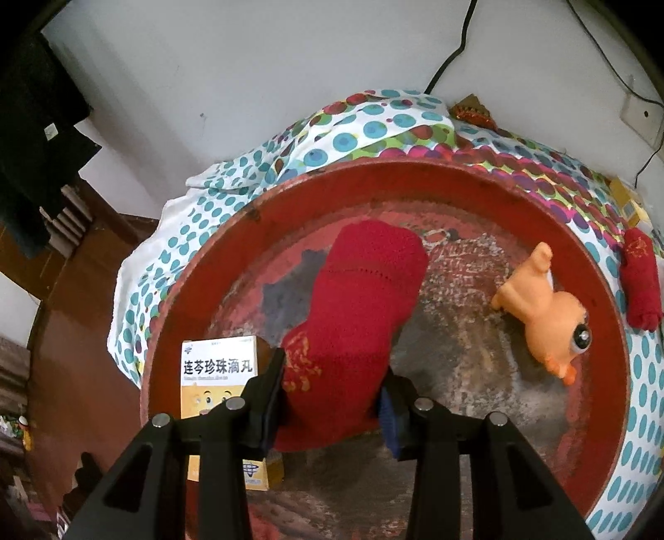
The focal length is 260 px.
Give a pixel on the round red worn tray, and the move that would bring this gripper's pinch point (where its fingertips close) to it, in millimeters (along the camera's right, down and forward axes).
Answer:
(457, 175), offset (95, -116, 25)

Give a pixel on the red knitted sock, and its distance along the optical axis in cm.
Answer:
[357, 316], 8.9 cm

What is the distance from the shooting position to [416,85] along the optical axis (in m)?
0.24

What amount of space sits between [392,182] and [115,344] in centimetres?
49.0

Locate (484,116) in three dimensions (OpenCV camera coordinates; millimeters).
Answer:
(199, -216, 225)

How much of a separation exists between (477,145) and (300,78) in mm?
272

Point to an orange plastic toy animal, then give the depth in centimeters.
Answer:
(544,312), 10.0 centimeters

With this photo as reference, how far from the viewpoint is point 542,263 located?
96mm

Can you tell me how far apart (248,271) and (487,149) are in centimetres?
27.1

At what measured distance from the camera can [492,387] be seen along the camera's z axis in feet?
0.40

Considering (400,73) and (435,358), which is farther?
(400,73)

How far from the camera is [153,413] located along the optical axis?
0.11 metres

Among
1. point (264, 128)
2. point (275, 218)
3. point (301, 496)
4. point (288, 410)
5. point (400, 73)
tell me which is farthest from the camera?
point (264, 128)

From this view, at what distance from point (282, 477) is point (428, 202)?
0.21 m

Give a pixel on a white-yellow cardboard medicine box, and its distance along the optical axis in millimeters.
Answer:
(218, 378), 120 millimeters

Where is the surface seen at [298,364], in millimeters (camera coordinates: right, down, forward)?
(-10, 27, 87)

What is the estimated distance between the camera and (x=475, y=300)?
0.484 feet

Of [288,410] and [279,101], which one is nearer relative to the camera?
[288,410]

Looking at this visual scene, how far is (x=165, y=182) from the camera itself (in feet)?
2.27

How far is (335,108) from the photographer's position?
24.7 centimetres

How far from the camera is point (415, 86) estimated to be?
9.71 inches
